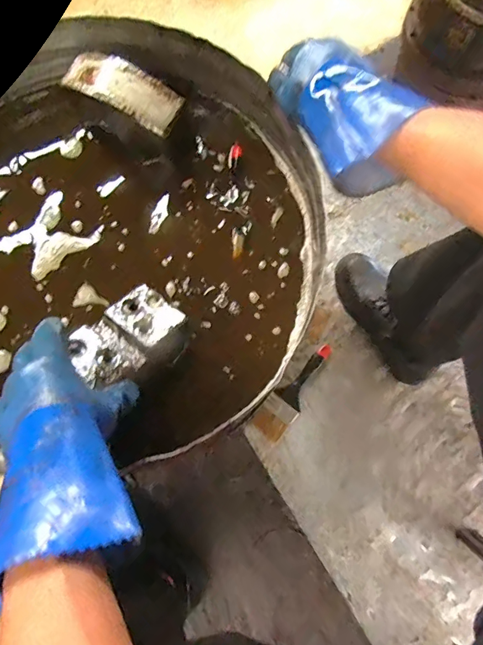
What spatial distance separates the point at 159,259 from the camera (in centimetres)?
57.8

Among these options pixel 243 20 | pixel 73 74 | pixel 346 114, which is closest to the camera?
pixel 346 114

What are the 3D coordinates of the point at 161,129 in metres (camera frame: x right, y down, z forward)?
(-0.101, -0.245, 0.547)

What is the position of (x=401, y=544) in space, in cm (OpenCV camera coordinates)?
(27.7, 38.4, 74.6)

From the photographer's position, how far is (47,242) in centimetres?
57.4

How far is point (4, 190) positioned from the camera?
0.607 m

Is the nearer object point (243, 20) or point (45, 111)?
point (45, 111)

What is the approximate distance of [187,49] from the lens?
0.583m

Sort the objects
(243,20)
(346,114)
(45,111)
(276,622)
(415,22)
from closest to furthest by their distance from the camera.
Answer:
(346,114) < (45,111) < (276,622) < (415,22) < (243,20)

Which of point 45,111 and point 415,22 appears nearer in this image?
point 45,111

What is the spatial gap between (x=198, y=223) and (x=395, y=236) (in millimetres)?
502

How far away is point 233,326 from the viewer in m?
0.553

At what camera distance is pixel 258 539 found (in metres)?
0.758

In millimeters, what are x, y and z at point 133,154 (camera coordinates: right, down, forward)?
(-153, -237, 610)

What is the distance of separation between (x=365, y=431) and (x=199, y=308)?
0.437m

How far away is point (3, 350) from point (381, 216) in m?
0.761

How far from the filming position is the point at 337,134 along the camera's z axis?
0.384m

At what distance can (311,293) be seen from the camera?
55.8 centimetres

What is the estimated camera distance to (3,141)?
63.6 cm

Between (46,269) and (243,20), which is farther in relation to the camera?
(243,20)

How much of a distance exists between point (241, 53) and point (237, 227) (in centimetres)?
84.7

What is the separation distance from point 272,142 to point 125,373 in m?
0.392

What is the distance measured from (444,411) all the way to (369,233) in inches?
15.33
